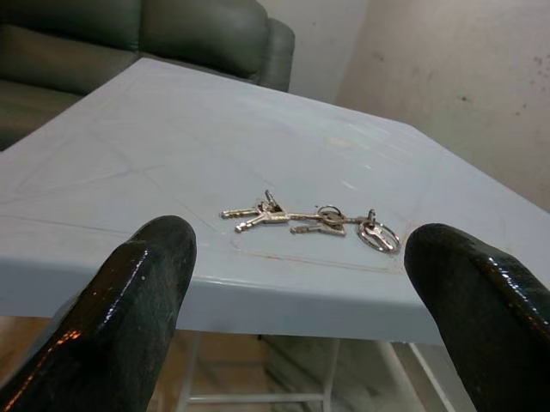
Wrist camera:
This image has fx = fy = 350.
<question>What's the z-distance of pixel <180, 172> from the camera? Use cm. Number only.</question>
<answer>33.2</answer>
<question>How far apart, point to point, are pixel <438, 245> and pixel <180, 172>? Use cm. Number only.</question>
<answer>28.0</answer>
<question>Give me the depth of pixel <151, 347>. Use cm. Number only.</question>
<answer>7.3</answer>
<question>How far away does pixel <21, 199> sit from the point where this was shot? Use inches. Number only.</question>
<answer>8.9</answer>
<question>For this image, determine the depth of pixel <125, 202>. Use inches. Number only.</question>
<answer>10.2</answer>
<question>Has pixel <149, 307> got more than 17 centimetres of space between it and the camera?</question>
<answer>no</answer>
